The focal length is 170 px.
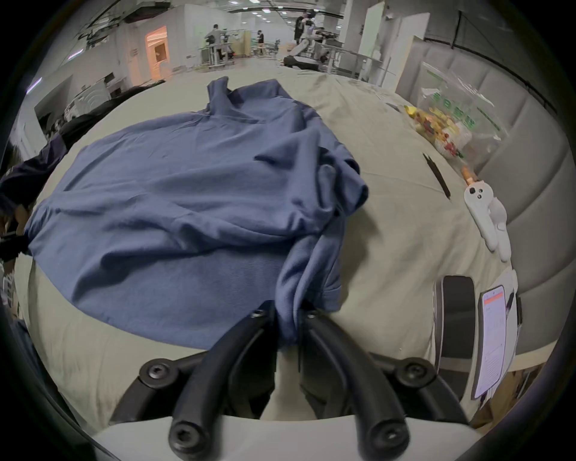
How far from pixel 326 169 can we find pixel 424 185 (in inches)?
7.32

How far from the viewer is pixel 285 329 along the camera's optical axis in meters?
0.09

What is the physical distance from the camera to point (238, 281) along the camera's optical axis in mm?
114

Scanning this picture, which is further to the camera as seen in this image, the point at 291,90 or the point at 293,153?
the point at 291,90

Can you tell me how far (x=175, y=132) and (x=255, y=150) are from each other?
15.6cm

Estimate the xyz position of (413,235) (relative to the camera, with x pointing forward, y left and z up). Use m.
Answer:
(0.148, -0.132, -0.005)

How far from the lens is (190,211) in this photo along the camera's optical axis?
128 mm

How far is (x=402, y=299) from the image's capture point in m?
0.12

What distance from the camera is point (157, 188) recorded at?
0.465 feet

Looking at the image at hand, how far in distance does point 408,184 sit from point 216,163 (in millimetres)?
242

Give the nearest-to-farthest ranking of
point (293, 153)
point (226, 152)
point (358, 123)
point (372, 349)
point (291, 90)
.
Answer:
point (372, 349)
point (293, 153)
point (226, 152)
point (358, 123)
point (291, 90)

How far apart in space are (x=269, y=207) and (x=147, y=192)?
13.9 cm

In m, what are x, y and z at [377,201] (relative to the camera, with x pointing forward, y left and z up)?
(0.164, -0.095, 0.031)

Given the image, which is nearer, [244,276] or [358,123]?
[244,276]

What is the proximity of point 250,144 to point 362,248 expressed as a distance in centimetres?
16.7

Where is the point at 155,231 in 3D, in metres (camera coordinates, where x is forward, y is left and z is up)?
(0.120, 0.117, 0.000)

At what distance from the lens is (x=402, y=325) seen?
10.6cm

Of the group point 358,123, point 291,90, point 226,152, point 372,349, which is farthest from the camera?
point 291,90

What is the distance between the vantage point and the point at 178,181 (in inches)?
5.61

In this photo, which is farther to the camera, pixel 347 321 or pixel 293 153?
pixel 293 153

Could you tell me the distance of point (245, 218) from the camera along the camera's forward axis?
12.2 cm

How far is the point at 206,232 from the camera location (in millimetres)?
115

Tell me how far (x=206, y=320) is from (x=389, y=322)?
0.14 metres
